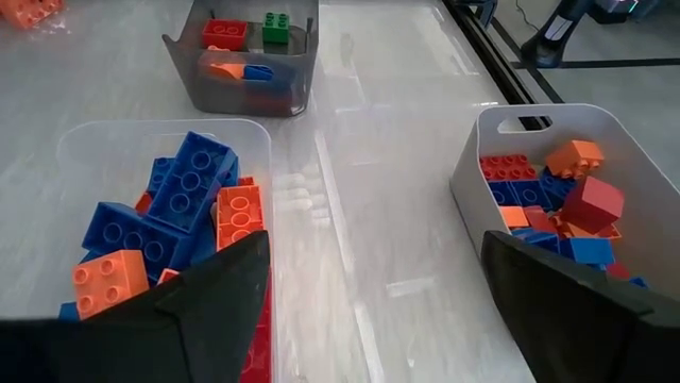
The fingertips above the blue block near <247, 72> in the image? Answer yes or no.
no
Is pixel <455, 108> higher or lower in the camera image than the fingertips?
higher
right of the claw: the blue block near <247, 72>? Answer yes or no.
no
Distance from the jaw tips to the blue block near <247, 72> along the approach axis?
10.3in
